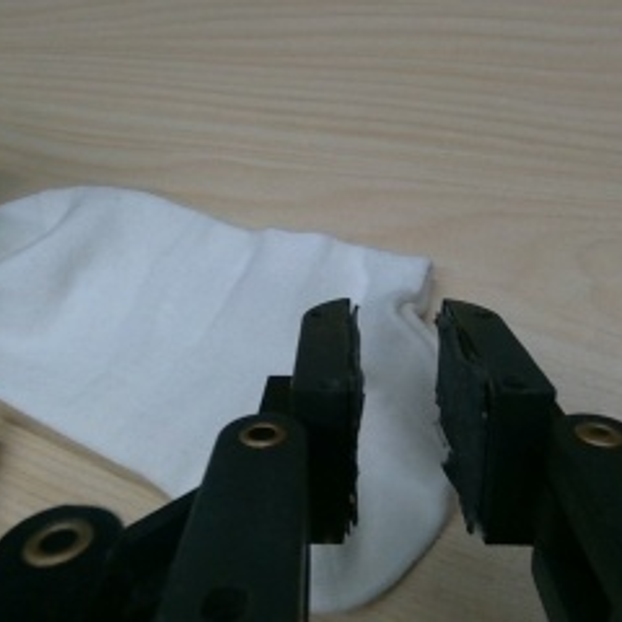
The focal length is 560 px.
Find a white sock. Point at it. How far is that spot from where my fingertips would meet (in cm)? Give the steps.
Where the fingertips would meet: pixel (390, 354), depth ≈ 11.2 cm
White sock: pixel (112, 307), depth ≈ 17.7 cm
Ahead = object depth - fingertip depth = 17.7 - 11.2 = 6.5 cm
Right of the fingertips ≈ -8.2 cm
Down from the fingertips ≈ -1.0 cm
Distance = √(ahead² + right² + down²) = √(6.5² + (-8.2)² + (-1.0)²) = 10.5 cm
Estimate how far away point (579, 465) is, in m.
0.063
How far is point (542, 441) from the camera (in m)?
0.073
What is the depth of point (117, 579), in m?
0.057
